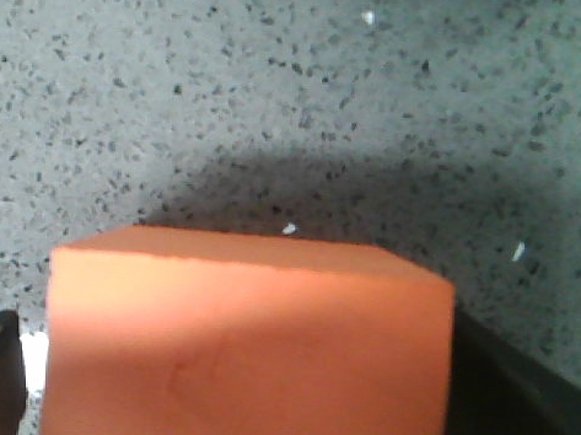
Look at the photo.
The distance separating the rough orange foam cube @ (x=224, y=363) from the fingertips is 26 mm.
